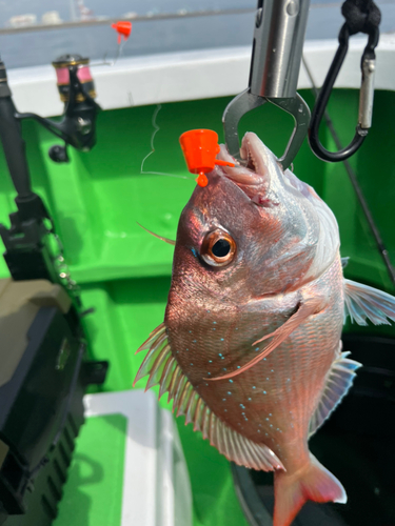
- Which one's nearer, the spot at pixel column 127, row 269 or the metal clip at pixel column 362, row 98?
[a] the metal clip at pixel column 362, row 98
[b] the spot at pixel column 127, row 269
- [a]
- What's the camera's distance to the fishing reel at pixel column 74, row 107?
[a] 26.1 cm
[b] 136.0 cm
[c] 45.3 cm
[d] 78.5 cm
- [c]
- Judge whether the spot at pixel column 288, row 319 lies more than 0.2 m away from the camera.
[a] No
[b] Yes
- [b]
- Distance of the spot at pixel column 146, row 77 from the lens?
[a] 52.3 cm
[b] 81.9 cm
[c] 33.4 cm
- [a]
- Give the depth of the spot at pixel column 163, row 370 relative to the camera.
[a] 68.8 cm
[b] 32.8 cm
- [b]
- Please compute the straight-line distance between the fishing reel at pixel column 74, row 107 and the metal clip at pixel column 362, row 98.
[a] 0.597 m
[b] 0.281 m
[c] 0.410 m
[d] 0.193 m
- [b]
